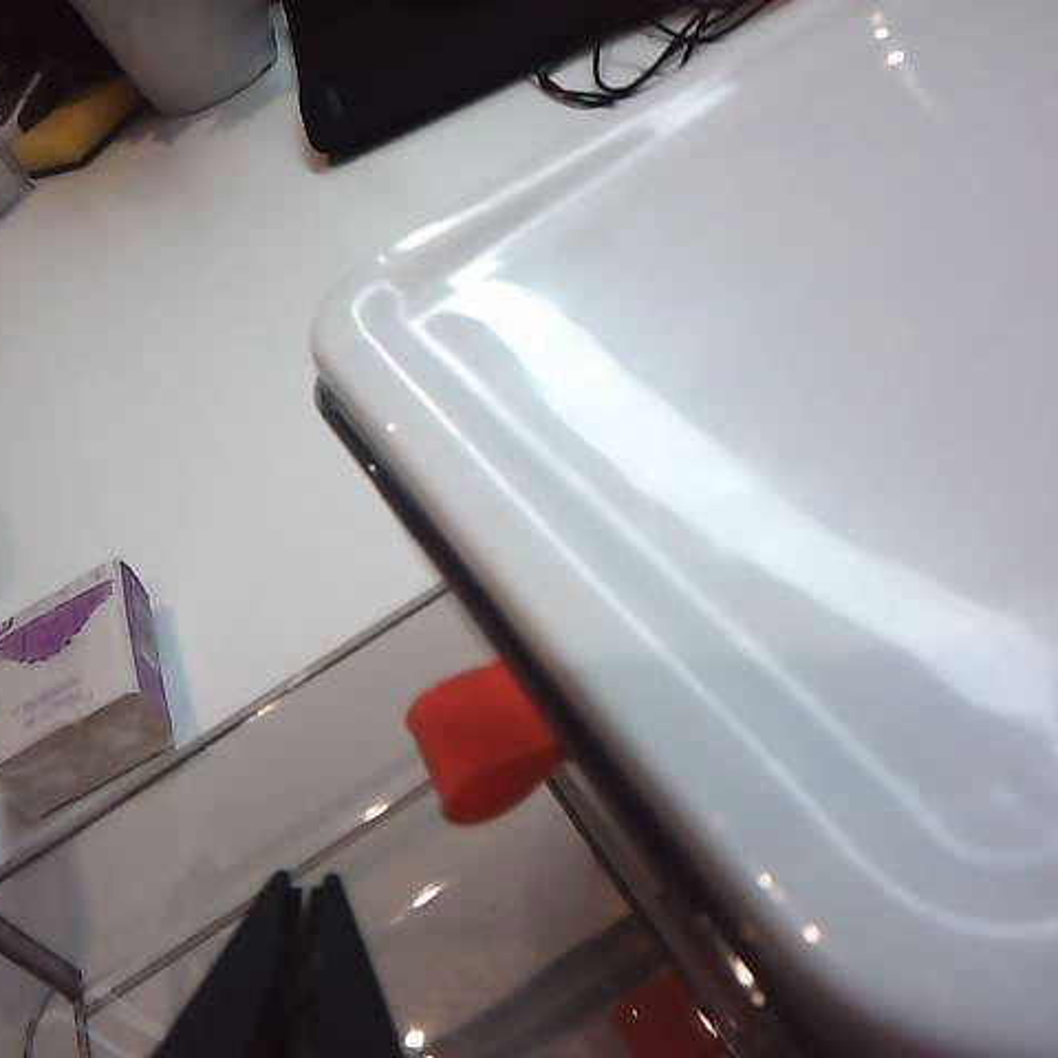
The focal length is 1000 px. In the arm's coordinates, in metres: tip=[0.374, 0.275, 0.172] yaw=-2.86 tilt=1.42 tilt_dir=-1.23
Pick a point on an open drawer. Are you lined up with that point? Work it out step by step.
Open drawer: at (162, 849)
Where the gripper would land if it went straight down: below the image
Gap right in the image ≈ -0.119 m
Gap up in the image ≈ 0.111 m
Image right, in the arm's axes = (cos(yaw), sin(yaw)) = (cos(-2.86), sin(-2.86)) = (-0.961, -0.278)
Image up, in the arm's axes = (-sin(yaw), cos(yaw)) = (0.278, -0.961)
Move = gap right × image right + gap up × image up = -0.119 × (-0.961, -0.278) + 0.111 × (0.278, -0.961) = (0.145, -0.074) m
Goal = tip + move = (0.374, 0.275) + (0.145, -0.074) = (0.519, 0.201) m
Distance to move = √(0.145² + (-0.074)²) = 0.163 m
Lined up (within 0.02 m)? 0.163 ≥ 0.02, so no
